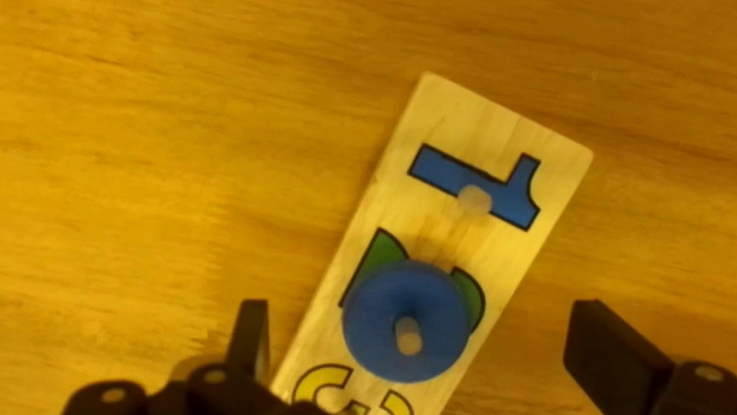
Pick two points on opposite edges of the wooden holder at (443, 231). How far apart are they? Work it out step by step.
True span: about 5.7 cm
Edge pixels: (347, 227), (504, 307)
Span in pixels = sqrt((504 - 347)^2 + (307 - 227)^2) = 176 px
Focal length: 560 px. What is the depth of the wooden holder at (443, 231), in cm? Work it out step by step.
Depth = focal length * true span / span in pixels = 560 * 5.7 / 176 = 18.1 cm
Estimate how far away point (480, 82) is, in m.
0.164
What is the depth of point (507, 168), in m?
0.168
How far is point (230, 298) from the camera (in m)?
0.189
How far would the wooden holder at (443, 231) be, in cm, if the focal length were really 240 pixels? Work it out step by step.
Depth = focal length * true span / span in pixels = 240 * 5.7 / 176 = 7.8 cm
